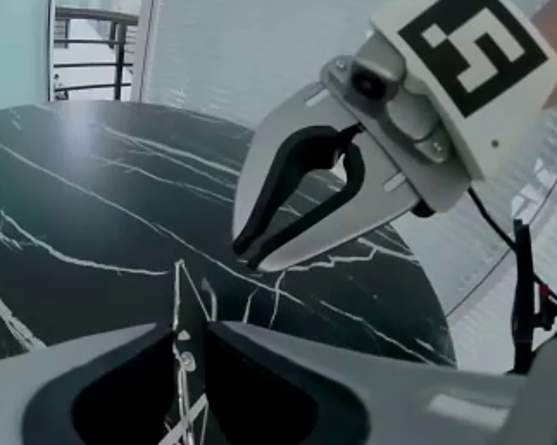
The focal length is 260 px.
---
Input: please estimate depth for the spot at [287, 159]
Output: 16.2 cm
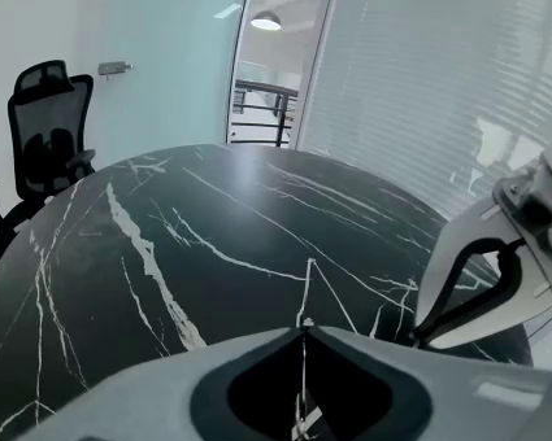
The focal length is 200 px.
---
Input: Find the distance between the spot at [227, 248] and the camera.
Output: 21.7 cm
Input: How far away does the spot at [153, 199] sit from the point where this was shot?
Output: 28.3 cm
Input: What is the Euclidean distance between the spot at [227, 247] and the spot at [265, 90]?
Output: 209.8 cm
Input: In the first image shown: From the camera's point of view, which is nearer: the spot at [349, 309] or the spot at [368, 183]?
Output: the spot at [368, 183]
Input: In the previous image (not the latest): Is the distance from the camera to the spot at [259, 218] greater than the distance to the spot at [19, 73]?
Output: no
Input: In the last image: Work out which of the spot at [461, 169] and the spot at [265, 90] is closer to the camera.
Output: the spot at [461, 169]
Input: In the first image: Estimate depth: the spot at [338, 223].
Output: 15.6 cm
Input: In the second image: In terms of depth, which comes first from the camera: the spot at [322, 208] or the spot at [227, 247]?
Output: the spot at [227, 247]
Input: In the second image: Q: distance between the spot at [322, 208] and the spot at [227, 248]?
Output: 17.6 cm
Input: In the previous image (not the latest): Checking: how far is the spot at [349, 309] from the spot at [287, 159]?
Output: 18.3 cm
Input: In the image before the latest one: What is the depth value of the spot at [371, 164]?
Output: 15.2 cm
